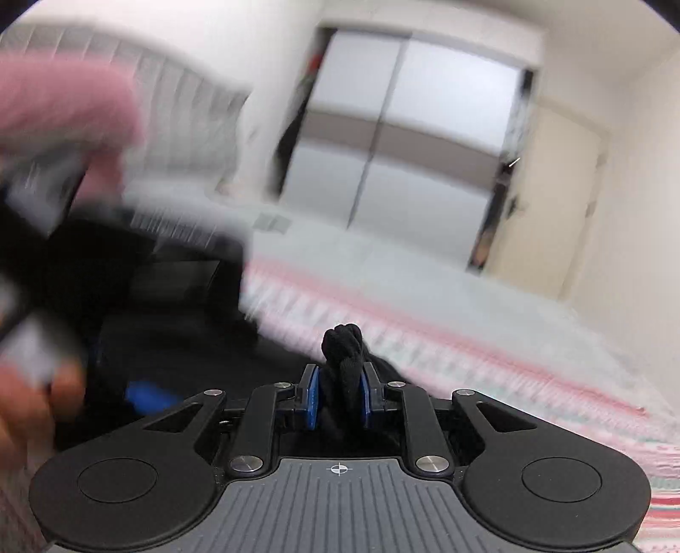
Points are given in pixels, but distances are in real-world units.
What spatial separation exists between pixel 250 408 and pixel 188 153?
155.4 cm

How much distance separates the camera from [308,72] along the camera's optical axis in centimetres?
203.9

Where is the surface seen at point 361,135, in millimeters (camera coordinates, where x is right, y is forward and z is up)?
(117, 2003, 1116)

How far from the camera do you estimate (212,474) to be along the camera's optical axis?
0.05 meters

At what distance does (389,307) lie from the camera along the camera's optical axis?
565 millimetres

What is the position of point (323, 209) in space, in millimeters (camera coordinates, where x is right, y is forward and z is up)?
(-144, 2196, 620)

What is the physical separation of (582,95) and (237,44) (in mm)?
2727

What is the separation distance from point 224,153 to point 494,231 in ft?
5.60

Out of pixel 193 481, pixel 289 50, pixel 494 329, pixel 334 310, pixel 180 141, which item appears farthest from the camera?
pixel 289 50

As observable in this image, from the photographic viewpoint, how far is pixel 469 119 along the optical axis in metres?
1.76

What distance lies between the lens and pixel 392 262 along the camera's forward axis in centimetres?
95.3

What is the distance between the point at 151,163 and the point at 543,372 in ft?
4.92

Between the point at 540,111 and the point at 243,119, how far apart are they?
231.5 cm

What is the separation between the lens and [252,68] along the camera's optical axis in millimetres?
1487

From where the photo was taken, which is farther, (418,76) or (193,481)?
(418,76)

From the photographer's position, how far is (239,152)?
5.241 ft

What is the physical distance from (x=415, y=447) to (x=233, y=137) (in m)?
1.82

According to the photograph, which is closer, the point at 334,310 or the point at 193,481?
the point at 193,481

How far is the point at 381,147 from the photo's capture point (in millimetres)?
1975

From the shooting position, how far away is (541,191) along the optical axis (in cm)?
212.8

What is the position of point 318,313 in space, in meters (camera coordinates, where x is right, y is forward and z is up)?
(-0.036, 0.453, -0.022)

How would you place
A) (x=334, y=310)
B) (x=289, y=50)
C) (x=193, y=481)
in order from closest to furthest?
(x=193, y=481) → (x=334, y=310) → (x=289, y=50)

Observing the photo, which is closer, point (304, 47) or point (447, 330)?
point (447, 330)
